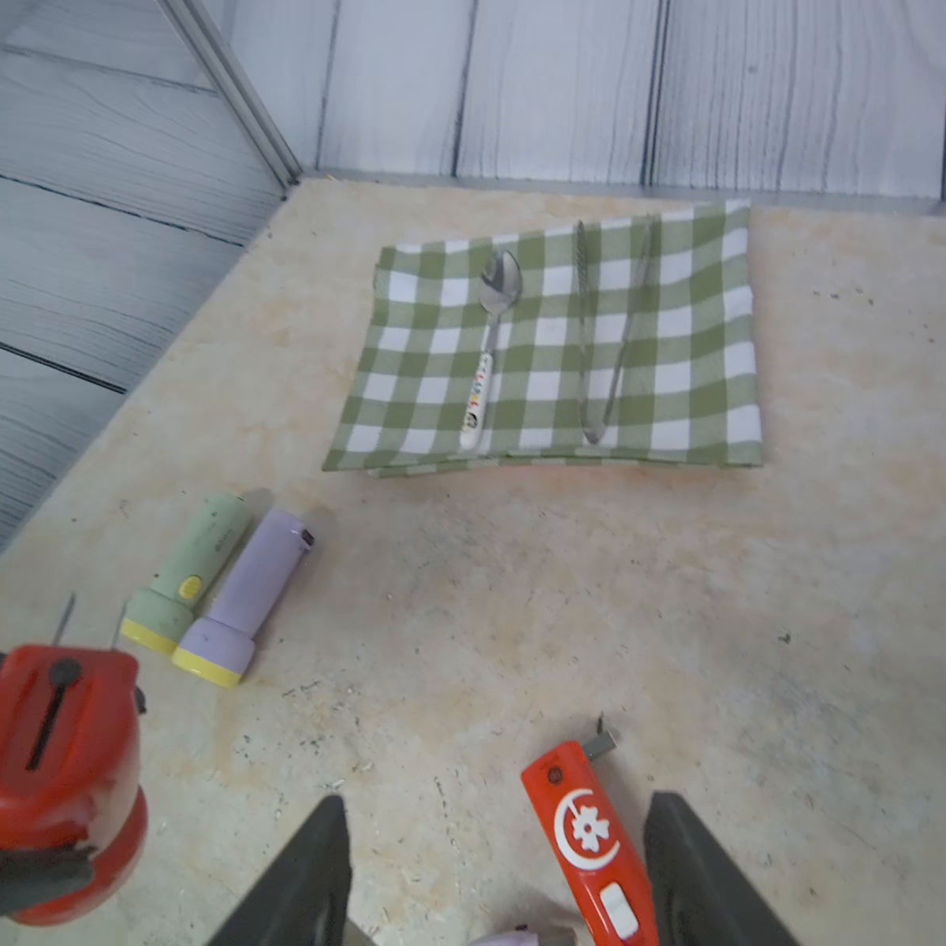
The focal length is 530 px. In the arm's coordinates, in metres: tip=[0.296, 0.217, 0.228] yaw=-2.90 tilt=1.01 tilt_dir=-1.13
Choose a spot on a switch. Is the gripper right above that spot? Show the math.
Switch: pixel (609, 895)
Going straight down, the gripper lands at: (621, 822)
Error right in the image ≈ -0.006 m
Error up in the image ≈ -0.026 m
Image right, in the arm's axes = (cos(yaw), sin(yaw)) = (cos(-2.90), sin(-2.90)) = (-0.971, -0.239)
Image up, in the arm's axes = (-sin(yaw), cos(yaw)) = (0.239, -0.971)
Move = error right × image right + error up × image up = -0.006 × (-0.971, -0.239) + (-0.026) × (0.239, -0.971) = (0.000, 0.027) m
Goal = tip + move = (0.296, 0.217) + (0.000, 0.027) = (0.296, 0.244) m
Length of the move = √(0.000² + 0.027²) = 0.027 m
Lined up (within 0.02 m)? 0.027 ≥ 0.02, so no
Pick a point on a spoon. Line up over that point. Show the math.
Spoon: pixel (499, 277)
Going straight down, the gripper lands at: (621, 822)
Error right in the image ≈ -0.060 m
Error up in the image ≈ 0.359 m
Image right, in the arm's axes = (cos(yaw), sin(yaw)) = (cos(-2.90), sin(-2.90)) = (-0.971, -0.239)
Image up, in the arm's axes = (-sin(yaw), cos(yaw)) = (0.239, -0.971)
Move = error right × image right + error up × image up = -0.060 × (-0.971, -0.239) + 0.359 × (0.239, -0.971) = (0.144, -0.334) m
Goal = tip + move = (0.296, 0.217) + (0.144, -0.334) = (0.440, -0.117) m
Length of the move = √(0.144² + (-0.334)²) = 0.364 m
Lined up already (within 0.02 m)? 0.364 ≥ 0.02, so no
